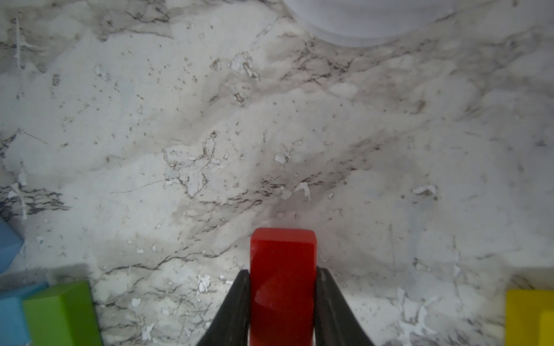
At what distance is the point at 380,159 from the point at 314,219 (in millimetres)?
45

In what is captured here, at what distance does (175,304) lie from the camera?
4.66 inches

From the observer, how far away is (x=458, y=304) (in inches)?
3.93

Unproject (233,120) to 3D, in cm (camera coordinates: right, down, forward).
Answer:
(-2.5, -2.7, 10.9)

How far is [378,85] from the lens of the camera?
99 millimetres

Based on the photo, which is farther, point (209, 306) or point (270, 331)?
point (209, 306)

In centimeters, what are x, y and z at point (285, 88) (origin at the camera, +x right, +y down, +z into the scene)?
(0.4, -4.2, 10.4)

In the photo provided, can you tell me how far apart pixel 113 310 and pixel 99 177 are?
3.13 inches

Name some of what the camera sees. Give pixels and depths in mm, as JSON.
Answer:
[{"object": "red block", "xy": [282, 287], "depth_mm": 86}]

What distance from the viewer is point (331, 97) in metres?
0.102

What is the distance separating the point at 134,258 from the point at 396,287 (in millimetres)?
153

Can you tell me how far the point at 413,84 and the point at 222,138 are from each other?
10.3 cm

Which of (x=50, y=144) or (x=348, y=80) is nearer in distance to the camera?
(x=348, y=80)

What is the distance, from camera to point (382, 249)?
0.102m

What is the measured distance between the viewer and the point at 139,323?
0.399ft

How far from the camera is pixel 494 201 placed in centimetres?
9.5

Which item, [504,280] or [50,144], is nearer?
[504,280]

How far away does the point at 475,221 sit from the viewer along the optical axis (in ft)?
0.317
